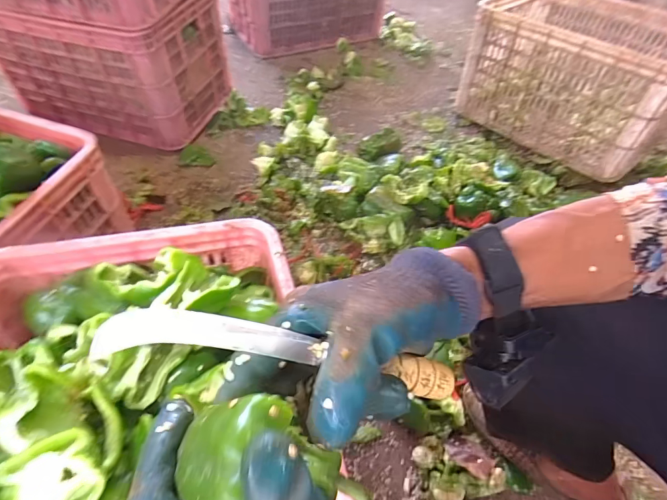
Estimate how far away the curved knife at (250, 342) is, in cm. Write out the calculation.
Opposite edges: (96, 330), (452, 372)
Actual size parallel to the image plane ≈ 19.8 cm
Size in pixels = √((452 − 96)² + (372 − 330)²) = 358 px
Focal length ≈ 390 px
Depth = focal length × actual size ÷ size in pixels = 390 × 19.8 ÷ 358 = 21.6 cm
